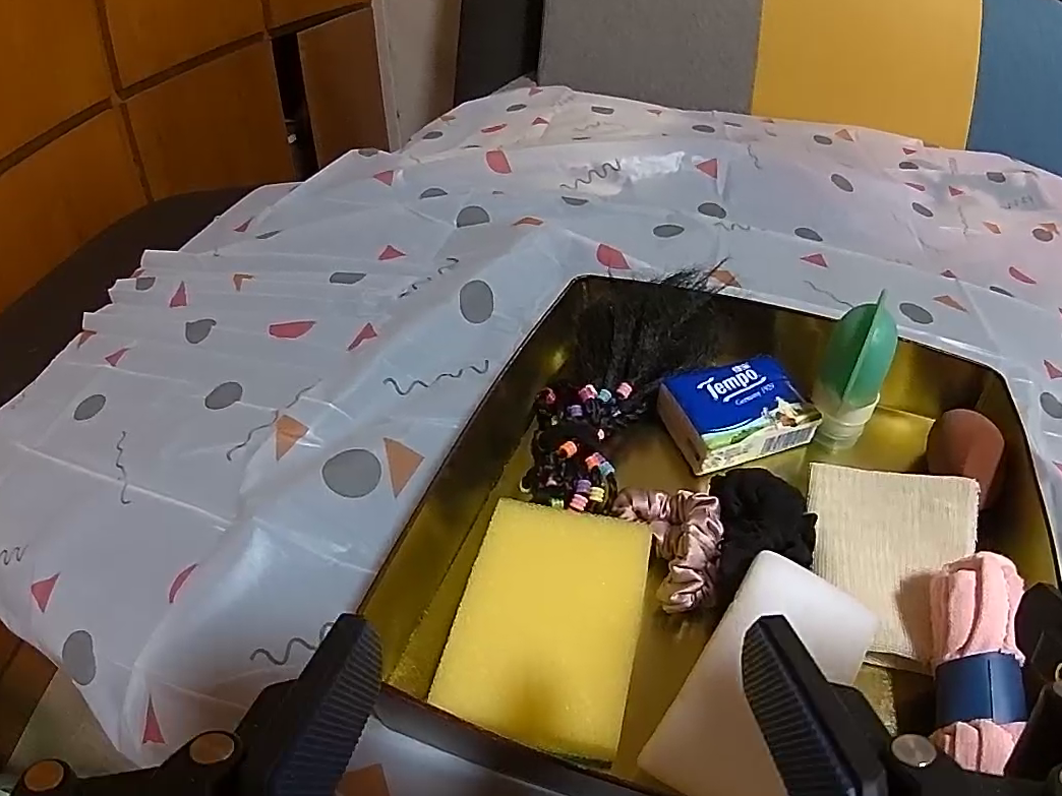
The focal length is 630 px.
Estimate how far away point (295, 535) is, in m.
0.282
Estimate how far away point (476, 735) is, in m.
0.182
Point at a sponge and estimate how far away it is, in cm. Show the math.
Pixel: (536, 658)
Edge pixels: (458, 611), (635, 646)
Size in the image = sqrt((635 - 458)^2 + (646 - 611)^2) = 180 px
Actual size: about 6.8 cm
Depth = focal length * actual size / size in the image = 630 * 6.8 / 180 = 23.8 cm
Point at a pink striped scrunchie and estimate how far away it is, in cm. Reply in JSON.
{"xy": [684, 521], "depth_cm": 27.2}
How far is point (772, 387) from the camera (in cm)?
31.6
